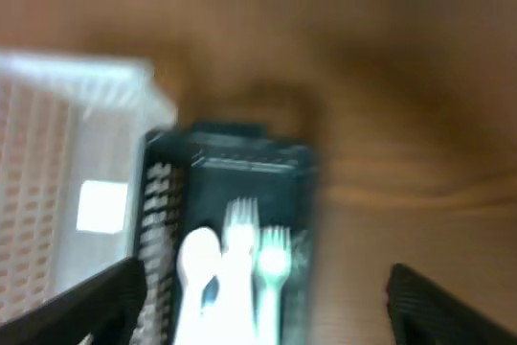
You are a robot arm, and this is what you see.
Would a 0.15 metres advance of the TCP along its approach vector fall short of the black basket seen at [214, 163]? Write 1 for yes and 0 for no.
1
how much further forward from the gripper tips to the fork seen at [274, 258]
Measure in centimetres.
14.6
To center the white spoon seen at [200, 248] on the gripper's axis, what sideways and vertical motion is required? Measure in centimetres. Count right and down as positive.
(-5.9, 11.0)
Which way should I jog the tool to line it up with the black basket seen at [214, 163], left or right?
left
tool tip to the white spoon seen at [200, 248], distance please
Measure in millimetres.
198
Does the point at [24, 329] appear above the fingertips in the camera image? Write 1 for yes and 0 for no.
0
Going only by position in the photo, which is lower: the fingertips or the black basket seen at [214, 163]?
the fingertips
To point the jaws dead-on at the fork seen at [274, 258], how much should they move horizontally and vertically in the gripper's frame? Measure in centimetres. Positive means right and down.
(0.8, 11.3)
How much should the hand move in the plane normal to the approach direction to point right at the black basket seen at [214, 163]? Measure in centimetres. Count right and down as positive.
(-4.7, 4.3)
